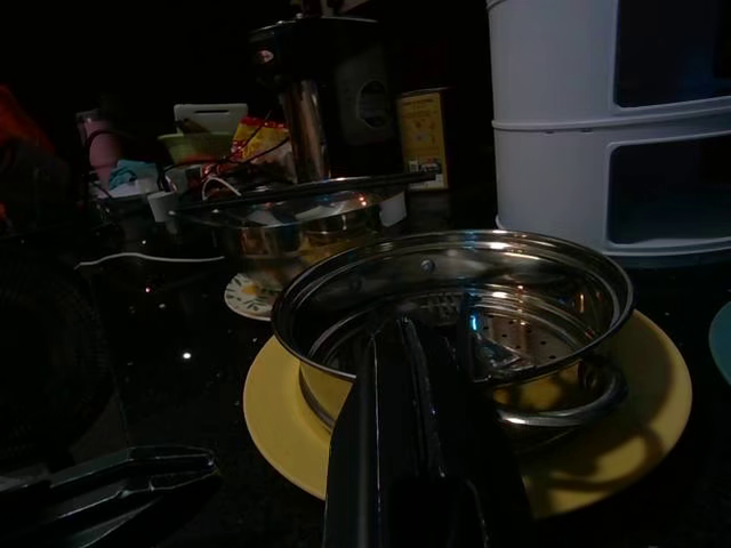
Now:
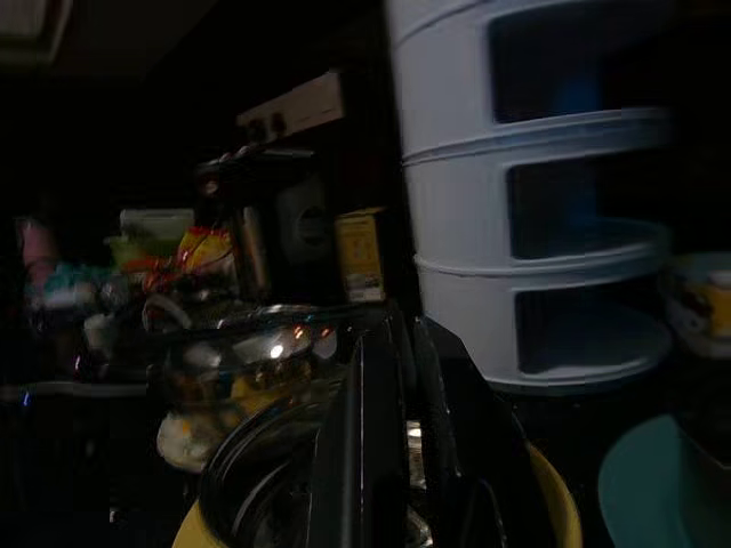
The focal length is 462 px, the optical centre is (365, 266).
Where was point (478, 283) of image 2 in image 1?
[569, 139]
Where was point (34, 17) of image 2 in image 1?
out of view
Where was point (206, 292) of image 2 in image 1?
[262, 182]
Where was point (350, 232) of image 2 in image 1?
[413, 112]
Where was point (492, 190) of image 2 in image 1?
[600, 18]
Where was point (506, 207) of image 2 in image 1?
[615, 40]
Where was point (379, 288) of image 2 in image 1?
[442, 175]
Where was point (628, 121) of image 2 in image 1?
out of view
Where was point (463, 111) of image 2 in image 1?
out of view
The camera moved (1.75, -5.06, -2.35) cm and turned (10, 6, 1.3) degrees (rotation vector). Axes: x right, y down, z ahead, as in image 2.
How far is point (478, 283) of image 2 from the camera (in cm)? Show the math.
In image 1: (569, 139)
Lens distortion: small
Corrected for the turn = (569, 139) rotated by (-10, -6, -1.3) degrees = (506, 222)
Disparity in y = 222 - 283 = -61 px
Pixels from centre = 222 - 266 = -44 px
Depth = (focal length * move down - pixels from centre * move ahead) / disparity = (462 * (-5.06) - (-44) * (-2.35)) / (-61) = (-2337.72 - 103.4) / (-61) = -2441.12 / (-61) = 40.0 cm
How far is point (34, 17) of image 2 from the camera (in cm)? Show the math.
In image 1: out of view, so can't triangulate
Depth by eye: about 98.2 cm
